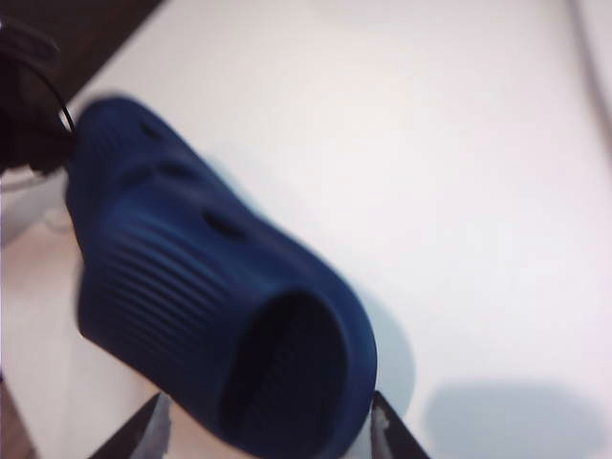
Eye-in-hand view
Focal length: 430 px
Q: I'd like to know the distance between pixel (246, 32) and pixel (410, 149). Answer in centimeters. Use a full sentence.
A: Measured in 3D, the distance from pixel (246, 32) to pixel (410, 149) is 35.0 cm.
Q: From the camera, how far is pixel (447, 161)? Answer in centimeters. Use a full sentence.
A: Looking through the camera, pixel (447, 161) is about 33.8 cm away.
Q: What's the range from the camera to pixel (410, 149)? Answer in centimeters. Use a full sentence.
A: Pixel (410, 149) sits 35.9 cm from the camera.
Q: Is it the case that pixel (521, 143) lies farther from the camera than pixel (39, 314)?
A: no
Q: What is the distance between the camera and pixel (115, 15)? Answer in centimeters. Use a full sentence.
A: Pixel (115, 15) sits 265.7 cm from the camera.
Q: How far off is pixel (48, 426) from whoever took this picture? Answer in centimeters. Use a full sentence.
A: Relative to the camera, pixel (48, 426) sits at a depth of 36.1 cm.
